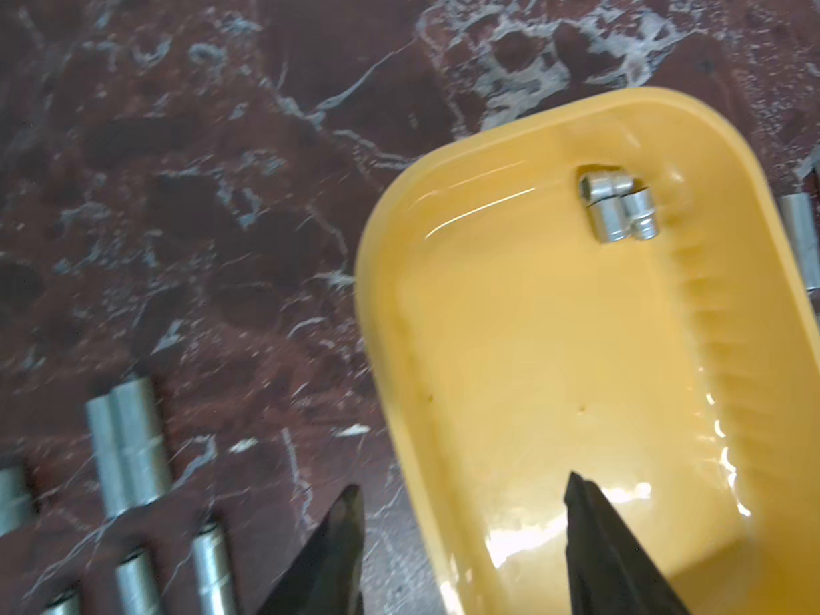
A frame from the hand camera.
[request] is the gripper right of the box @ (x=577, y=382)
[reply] No.
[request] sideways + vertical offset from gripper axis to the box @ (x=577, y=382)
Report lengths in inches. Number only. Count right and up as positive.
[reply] 2.1, -2.8
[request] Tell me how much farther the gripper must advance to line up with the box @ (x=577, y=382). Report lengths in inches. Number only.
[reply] 4.3
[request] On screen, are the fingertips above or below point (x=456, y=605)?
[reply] Above.
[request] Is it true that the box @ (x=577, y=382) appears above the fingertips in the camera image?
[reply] Yes.
